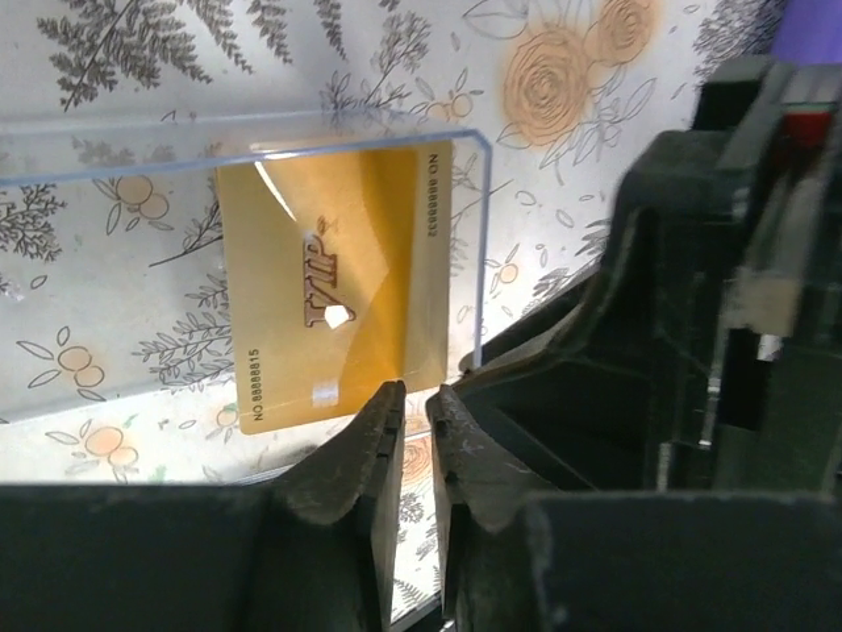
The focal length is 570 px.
Looking down the gripper's axis, the fingertips are behind the purple cylinder by 16.2 centimeters.
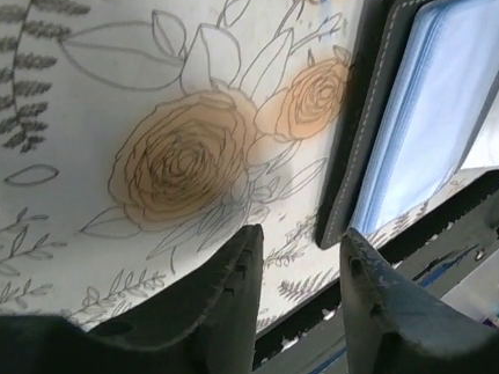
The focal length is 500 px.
Looking down the gripper's axis, the fingertips are behind the card holder located at (376, 70) by 2.9 centimeters.
